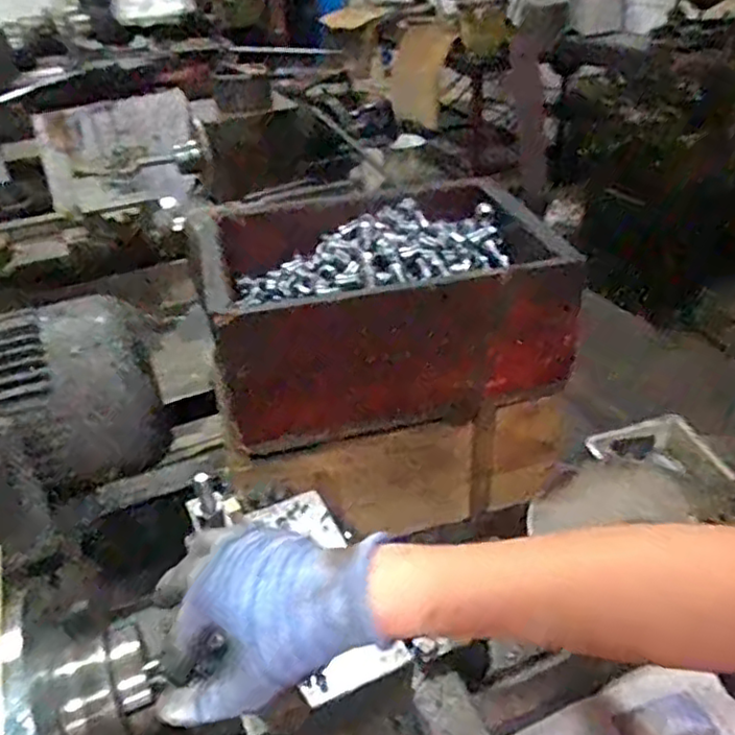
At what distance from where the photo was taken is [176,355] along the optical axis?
123.5 cm

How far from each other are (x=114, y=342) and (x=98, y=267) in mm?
659

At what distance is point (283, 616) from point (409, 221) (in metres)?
0.545

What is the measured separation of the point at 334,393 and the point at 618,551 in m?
0.400

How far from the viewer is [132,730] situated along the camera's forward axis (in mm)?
400

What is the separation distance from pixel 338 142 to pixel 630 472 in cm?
93.0

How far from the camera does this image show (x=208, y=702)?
35.9 centimetres

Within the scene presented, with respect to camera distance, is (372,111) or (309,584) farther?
(372,111)

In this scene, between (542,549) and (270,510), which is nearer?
(542,549)

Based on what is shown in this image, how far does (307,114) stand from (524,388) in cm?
83.3

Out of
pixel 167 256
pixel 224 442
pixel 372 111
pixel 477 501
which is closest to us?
pixel 224 442

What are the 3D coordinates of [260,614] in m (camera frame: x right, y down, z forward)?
(-0.054, 0.125, 0.353)

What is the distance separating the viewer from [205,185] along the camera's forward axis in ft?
4.463

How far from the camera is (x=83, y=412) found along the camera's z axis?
2.123ft

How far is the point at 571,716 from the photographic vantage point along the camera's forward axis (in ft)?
1.900

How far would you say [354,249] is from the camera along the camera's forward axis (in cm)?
76.0

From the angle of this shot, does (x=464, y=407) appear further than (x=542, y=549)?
Yes

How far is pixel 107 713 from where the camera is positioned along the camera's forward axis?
1.312 feet

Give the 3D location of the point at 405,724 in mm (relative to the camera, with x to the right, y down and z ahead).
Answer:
(26, 243, 476)

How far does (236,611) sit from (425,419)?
0.400 meters

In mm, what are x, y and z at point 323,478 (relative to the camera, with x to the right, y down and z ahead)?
(-46, 115, 727)

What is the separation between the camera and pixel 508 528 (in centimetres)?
78.6

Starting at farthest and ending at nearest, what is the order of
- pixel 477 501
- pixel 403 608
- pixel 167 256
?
pixel 167 256, pixel 477 501, pixel 403 608
